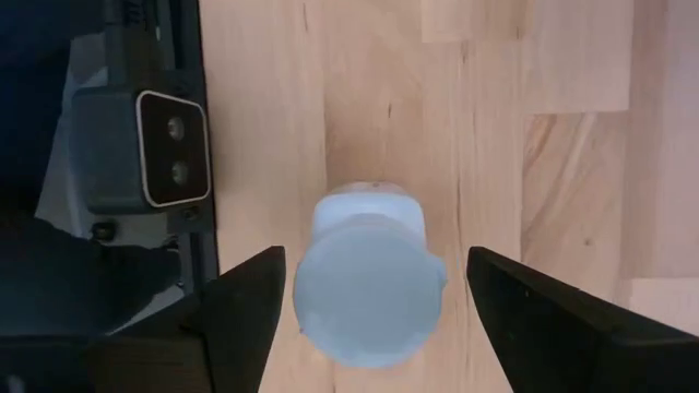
Estimate depth: the white round-capped melatonin bottle at <367, 286>. No need to be exact. About 89 mm.
Estimate depth: point <357, 68>. No need to be exact. About 166 mm.
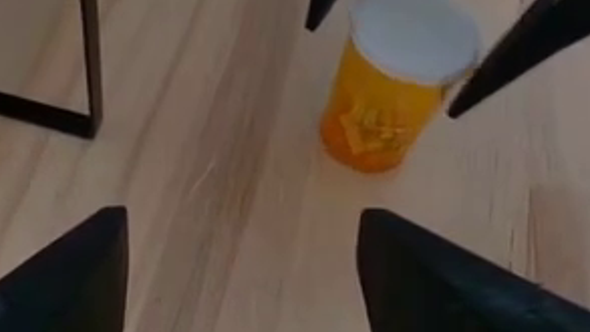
Estimate depth: the white cap at <415, 27>. No need to be exact. About 239 mm.
Estimate depth: point <248, 61>. No need to be exact. About 301 mm.
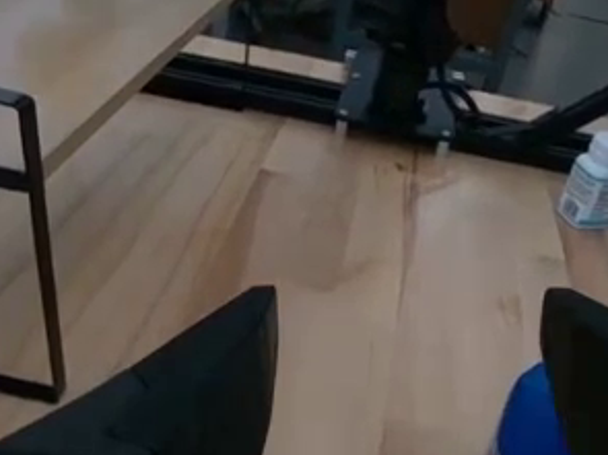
Estimate depth: point <497, 219>. No need to be exact. About 598 mm.
Estimate depth: point <514, 21>. No need to be exact. About 2509 mm.
